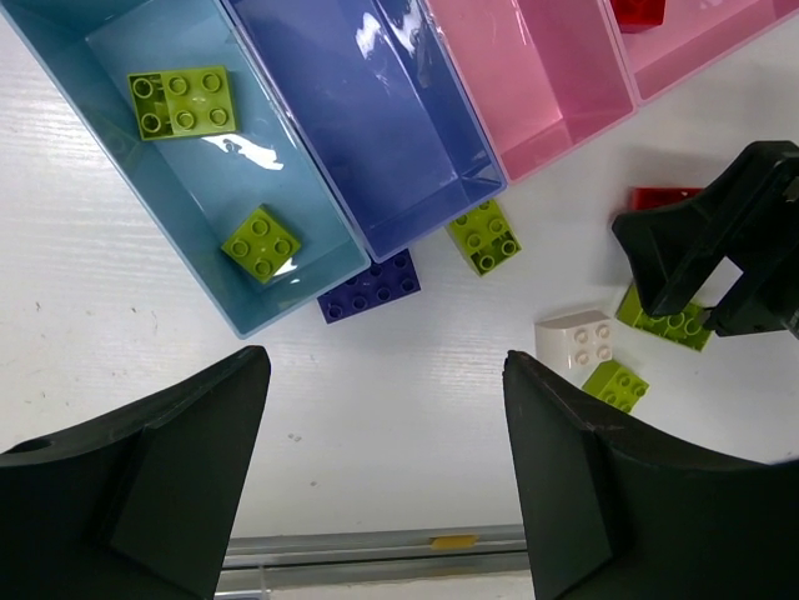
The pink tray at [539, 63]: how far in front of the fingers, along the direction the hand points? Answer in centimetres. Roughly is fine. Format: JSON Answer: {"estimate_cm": 21}
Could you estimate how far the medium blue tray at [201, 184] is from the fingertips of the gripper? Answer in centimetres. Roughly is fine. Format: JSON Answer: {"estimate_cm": 18}
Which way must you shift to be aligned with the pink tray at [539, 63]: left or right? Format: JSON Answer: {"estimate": "right"}
